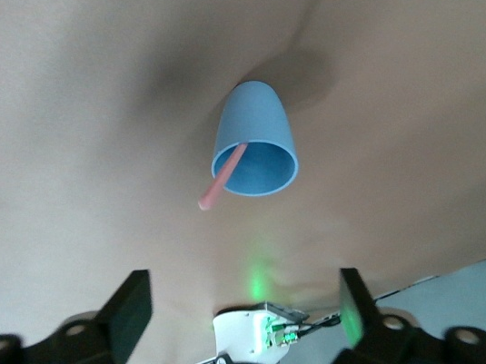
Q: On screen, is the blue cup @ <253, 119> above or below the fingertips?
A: The blue cup @ <253, 119> appears above the fingertips in the photo.
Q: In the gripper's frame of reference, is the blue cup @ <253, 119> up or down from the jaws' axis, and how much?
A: Move the gripper 6.7 cm up.
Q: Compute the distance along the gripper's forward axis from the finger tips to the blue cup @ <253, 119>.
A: Still 15.9 cm.
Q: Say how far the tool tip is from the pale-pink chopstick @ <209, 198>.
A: Around 11.9 cm, I'd say.
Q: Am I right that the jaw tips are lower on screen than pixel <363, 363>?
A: No.
